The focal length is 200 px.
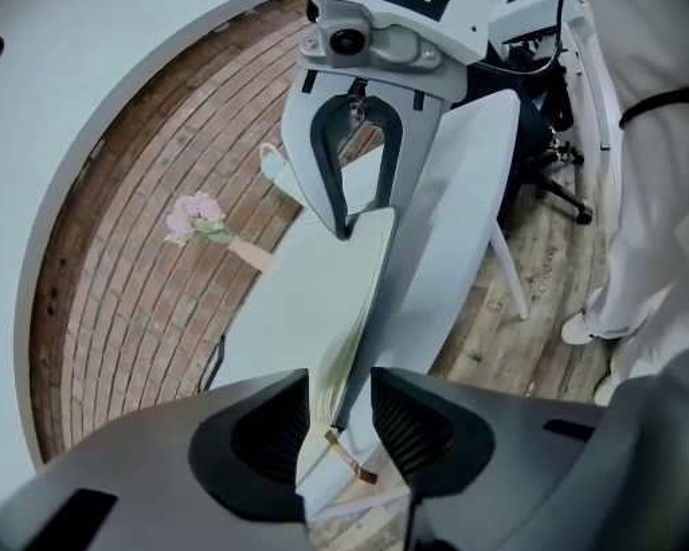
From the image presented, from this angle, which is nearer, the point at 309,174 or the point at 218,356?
the point at 309,174

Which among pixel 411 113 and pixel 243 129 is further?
pixel 243 129

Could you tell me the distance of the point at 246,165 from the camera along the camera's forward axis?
57.0 centimetres

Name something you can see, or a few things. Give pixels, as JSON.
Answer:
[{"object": "floor", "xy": [537, 280]}]

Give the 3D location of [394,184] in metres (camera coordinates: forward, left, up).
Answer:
(0.115, -0.030, 0.055)

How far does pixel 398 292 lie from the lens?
0.532 feet

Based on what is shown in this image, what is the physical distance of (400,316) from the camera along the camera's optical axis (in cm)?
14.8

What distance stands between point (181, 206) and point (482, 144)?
0.573 m

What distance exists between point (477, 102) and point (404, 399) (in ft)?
1.132

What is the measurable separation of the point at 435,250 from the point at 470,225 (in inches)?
1.31

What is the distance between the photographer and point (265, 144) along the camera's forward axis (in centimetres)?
49.0

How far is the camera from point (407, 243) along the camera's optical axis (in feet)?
0.593

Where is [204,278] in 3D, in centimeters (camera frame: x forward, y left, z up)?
(57.3, 44.4, -1.2)

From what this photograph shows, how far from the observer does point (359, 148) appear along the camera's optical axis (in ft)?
2.387

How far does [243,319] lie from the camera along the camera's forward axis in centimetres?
54.4

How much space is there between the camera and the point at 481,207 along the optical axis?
135 mm

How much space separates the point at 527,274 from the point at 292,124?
37.41 inches

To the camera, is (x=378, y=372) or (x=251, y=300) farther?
(x=251, y=300)
